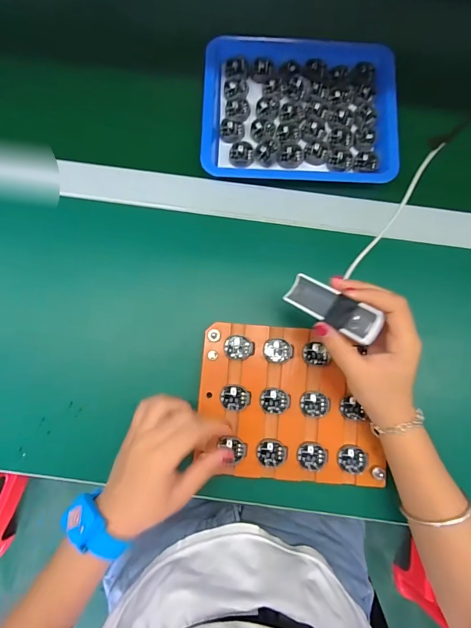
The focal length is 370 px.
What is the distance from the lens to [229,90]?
42.5 centimetres

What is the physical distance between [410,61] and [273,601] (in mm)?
1838

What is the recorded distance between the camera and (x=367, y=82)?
42.7 cm

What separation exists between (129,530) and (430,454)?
262 mm

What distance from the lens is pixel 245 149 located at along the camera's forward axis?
1.356 ft

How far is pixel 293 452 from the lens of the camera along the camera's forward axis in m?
0.362

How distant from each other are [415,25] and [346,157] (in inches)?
57.67

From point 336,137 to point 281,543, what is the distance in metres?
0.459

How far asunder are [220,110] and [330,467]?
414 mm

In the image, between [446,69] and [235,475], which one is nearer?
[235,475]

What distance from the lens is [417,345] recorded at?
29.5cm

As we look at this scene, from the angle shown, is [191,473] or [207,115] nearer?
[191,473]

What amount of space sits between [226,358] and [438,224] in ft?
3.437

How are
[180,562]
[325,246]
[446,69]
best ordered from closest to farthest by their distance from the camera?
[180,562] < [325,246] < [446,69]

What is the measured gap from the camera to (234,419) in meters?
0.368

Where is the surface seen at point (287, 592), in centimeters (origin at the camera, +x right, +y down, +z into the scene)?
(5.0, 26.7, 35.2)

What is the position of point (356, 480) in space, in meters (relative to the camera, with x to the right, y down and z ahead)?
(0.119, 0.164, 0.359)

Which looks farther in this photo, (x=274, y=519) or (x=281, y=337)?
(x=274, y=519)

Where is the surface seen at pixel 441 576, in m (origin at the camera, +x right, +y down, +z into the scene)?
(0.176, 0.224, 0.312)

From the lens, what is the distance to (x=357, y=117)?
425mm

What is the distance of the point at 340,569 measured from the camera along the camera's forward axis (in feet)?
1.395

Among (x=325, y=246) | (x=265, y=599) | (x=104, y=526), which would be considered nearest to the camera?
(x=104, y=526)

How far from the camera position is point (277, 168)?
423mm
